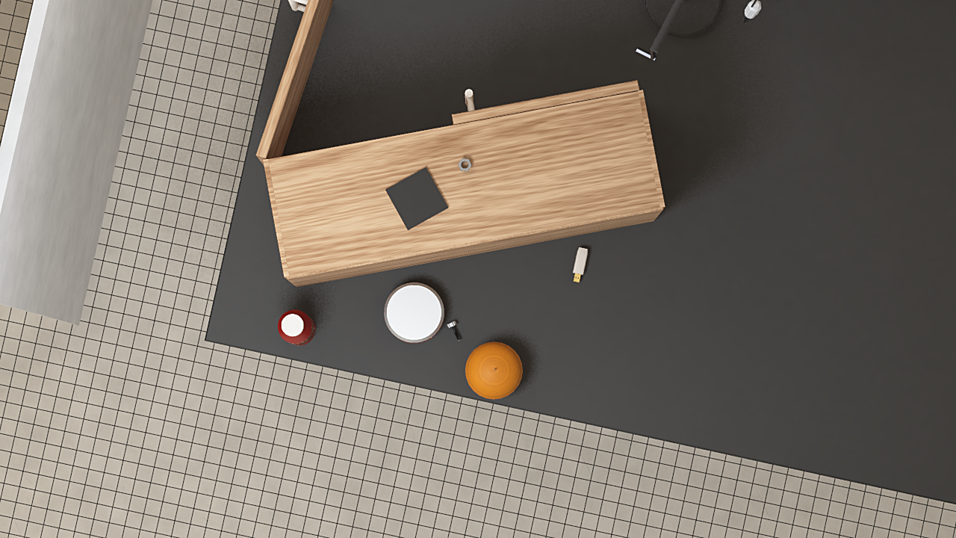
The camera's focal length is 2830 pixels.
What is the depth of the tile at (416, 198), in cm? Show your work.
Actual size ≈ 6.3 cm
Edges: (405, 178), (428, 218)
Size in pixels = √((428 − 405)² + (218 − 178)²) = 46 px
Depth = focal length × actual size / size in pixels = 2830 × 6.3 / 46 = 387.6 cm
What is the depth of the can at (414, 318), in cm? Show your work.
Actual size ≈ 8.4 cm
Edges: (414, 282), (414, 342)
Size in pixels = 342 − 282 = 60 px
Depth = focal length × actual size / size in pixels = 2830 × 8.4 / 60 = 396.2 cm
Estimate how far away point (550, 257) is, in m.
4.03
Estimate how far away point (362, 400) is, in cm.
482.9
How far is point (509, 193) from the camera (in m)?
3.83
